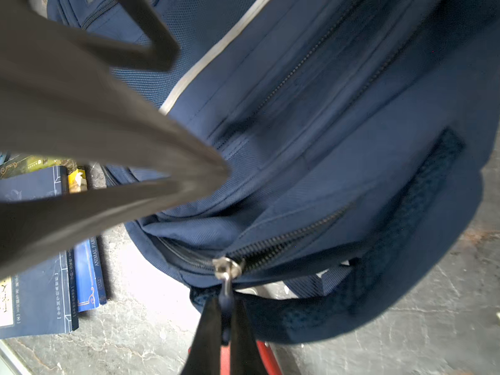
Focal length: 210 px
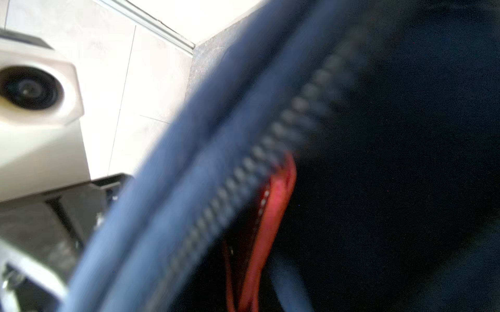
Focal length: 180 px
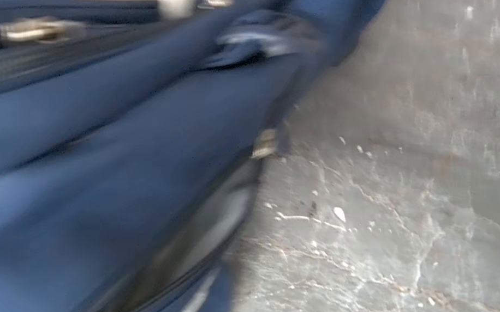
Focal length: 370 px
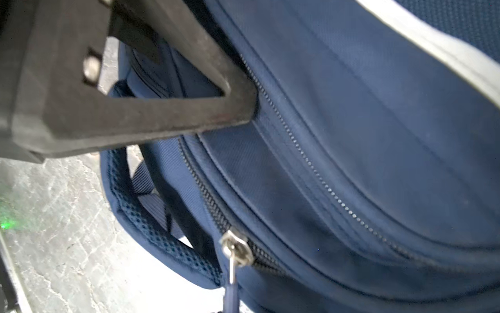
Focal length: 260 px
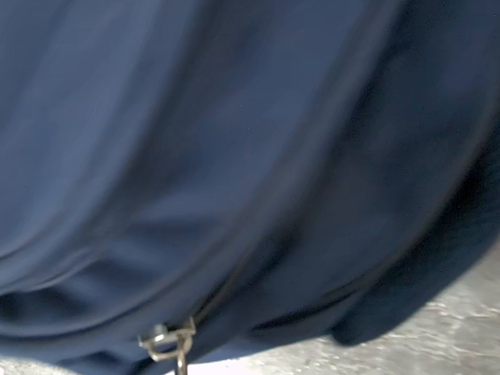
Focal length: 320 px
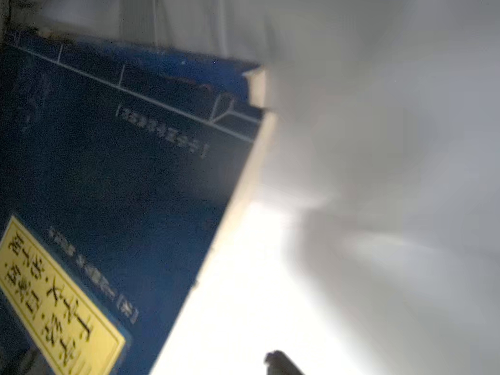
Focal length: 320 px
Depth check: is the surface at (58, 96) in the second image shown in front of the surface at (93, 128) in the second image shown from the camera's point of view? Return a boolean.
true
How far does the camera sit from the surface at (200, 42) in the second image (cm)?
61.9 centimetres
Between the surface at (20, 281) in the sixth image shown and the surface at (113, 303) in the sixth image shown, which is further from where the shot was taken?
the surface at (20, 281) in the sixth image shown
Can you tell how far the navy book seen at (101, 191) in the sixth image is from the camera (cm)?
12.1 centimetres
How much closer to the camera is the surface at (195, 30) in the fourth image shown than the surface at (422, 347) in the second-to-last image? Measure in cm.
8.9 centimetres
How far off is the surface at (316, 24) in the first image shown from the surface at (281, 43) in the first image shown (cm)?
1.9 centimetres
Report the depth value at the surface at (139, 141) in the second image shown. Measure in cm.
64.3 centimetres
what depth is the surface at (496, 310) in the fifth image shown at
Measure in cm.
18.5 centimetres
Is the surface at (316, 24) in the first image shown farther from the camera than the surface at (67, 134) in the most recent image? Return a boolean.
false
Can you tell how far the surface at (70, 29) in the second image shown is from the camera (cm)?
48.8 centimetres
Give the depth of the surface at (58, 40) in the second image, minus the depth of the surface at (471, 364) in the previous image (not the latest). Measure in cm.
29.4 centimetres
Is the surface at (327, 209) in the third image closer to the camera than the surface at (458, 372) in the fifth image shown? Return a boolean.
false
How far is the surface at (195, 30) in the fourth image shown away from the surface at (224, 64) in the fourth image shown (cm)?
1.4 centimetres
